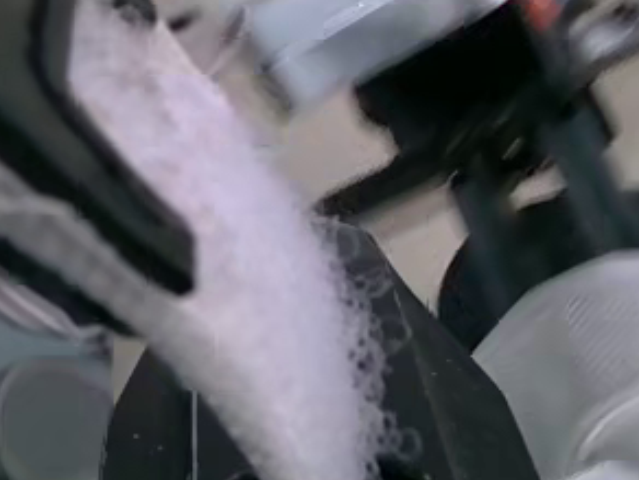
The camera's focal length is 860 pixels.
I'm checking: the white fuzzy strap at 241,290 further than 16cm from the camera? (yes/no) no
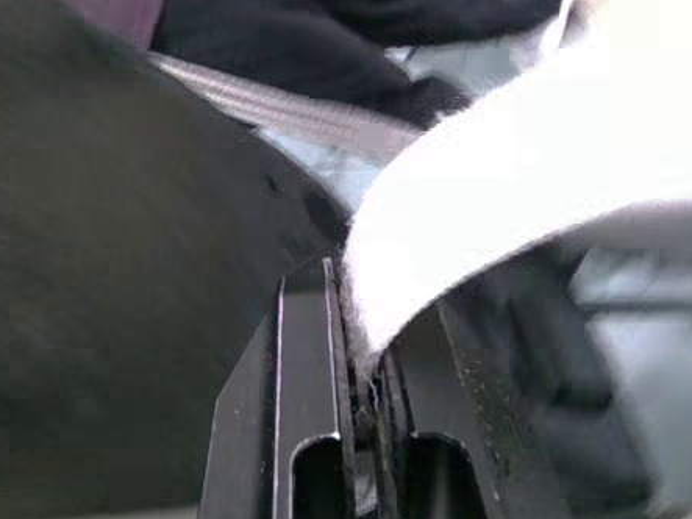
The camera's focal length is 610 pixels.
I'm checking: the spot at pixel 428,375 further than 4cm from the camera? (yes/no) yes
